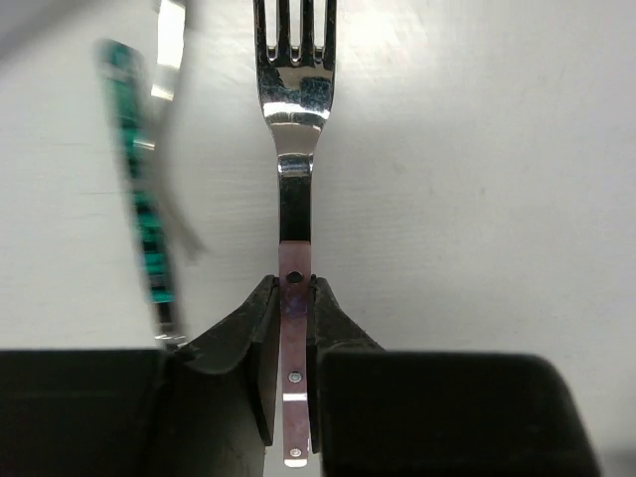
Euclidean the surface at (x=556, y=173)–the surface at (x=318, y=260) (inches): 4.8
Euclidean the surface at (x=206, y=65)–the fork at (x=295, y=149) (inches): 2.8
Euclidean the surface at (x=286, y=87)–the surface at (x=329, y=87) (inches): 0.6
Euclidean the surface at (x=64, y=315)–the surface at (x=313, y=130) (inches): 6.8
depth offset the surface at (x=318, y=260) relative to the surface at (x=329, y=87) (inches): 2.7
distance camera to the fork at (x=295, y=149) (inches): 5.2
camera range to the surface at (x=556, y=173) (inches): 7.3
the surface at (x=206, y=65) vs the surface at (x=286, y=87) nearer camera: surface at (x=286, y=87)
